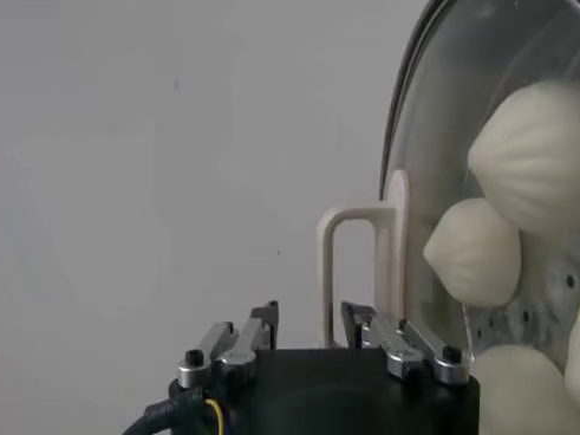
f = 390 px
150mm — is the point at (463,289) closer than that to the camera? True or false? Answer: False.
Which is nearer to the camera, would you say: the point at (325,260) or the cream loop handle at (356,266)? Answer: The point at (325,260).
Does the point at (562,251) appear closer to the camera than the point at (208,274) in this picture? True or false? Answer: True.
